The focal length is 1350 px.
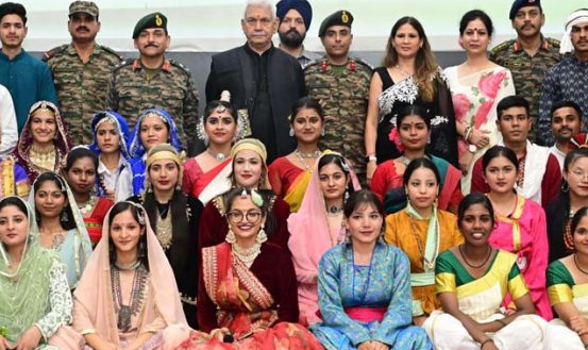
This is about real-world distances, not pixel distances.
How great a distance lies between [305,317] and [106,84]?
97.0 inches

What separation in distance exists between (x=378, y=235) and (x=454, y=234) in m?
0.49

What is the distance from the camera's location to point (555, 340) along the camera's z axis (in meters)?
6.76

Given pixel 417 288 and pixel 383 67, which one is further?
pixel 383 67

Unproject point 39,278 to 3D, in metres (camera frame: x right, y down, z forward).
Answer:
(-1.31, 0.53, 6.94)

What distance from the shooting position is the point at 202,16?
11.1 metres

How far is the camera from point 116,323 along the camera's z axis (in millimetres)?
6877

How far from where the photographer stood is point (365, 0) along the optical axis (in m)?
11.0

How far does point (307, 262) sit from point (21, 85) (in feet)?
7.97

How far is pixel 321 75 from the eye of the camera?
8.59m

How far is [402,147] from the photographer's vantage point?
790cm

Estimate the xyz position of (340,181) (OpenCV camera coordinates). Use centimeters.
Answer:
(26, 4, 746)

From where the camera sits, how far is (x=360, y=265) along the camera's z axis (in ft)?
22.8

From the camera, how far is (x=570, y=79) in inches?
326

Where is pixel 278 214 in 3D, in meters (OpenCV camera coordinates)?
(-0.09, 0.21, 7.39)

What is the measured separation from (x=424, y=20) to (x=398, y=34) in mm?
2603

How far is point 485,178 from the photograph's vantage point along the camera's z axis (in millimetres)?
7519

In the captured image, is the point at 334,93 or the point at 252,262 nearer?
the point at 252,262

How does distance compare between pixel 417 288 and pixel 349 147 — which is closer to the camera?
pixel 417 288

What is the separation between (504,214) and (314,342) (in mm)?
1380

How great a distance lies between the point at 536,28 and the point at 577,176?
1.68 meters
